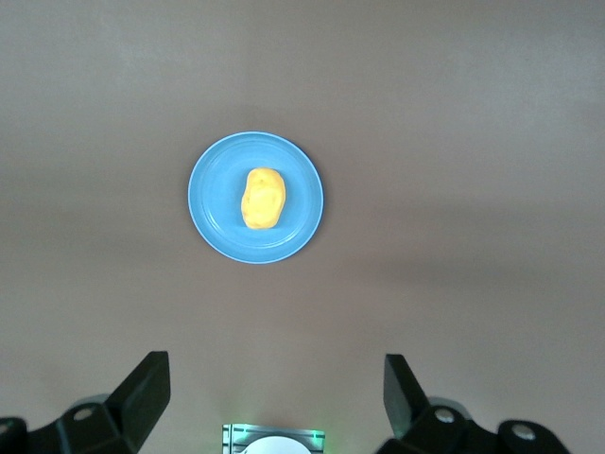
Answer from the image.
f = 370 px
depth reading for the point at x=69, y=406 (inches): 27
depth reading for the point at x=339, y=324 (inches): 24
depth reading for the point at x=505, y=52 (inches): 20
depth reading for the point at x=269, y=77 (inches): 20
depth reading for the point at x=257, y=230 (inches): 22
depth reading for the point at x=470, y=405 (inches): 26
